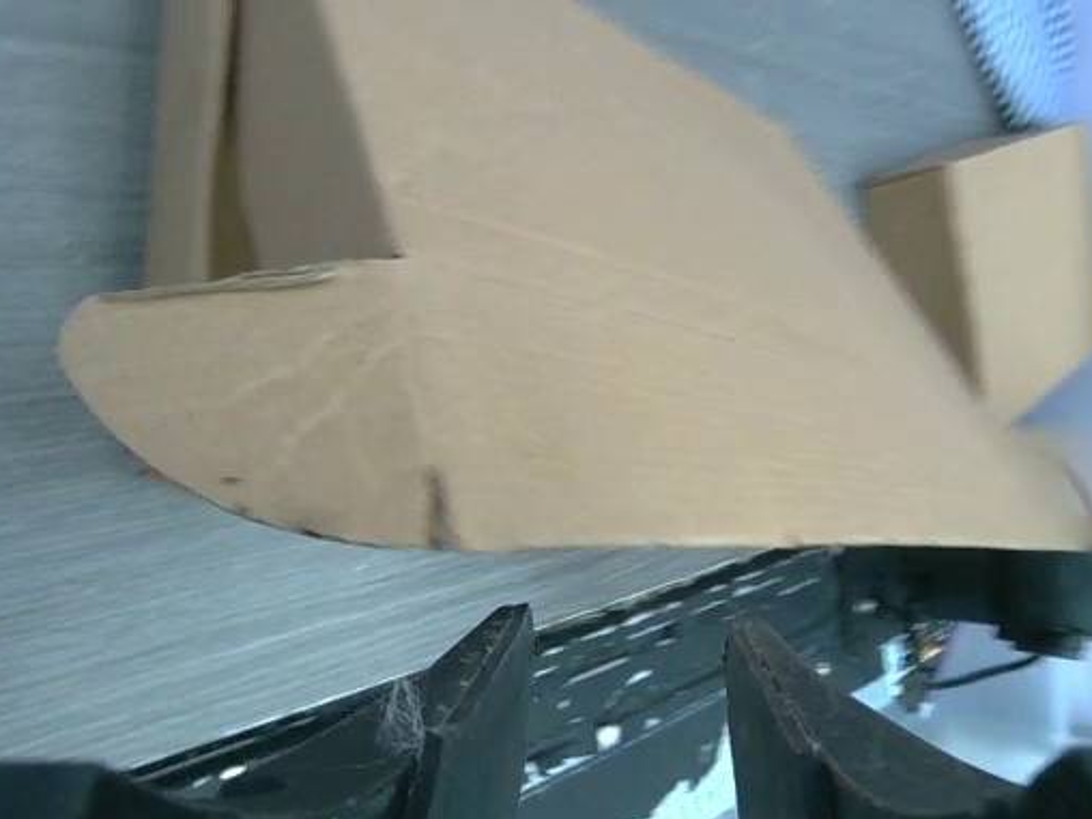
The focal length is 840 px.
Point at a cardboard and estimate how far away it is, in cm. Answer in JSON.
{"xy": [987, 226], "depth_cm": 54.8}
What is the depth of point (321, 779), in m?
0.074
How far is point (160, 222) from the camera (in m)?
0.264
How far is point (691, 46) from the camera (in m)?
0.440
